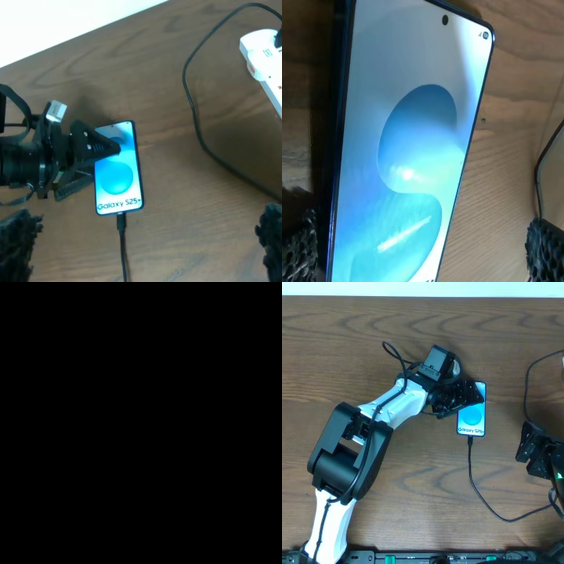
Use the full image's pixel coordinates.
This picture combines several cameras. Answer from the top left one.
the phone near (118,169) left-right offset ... 0.04 m to the left
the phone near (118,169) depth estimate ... 0.42 m
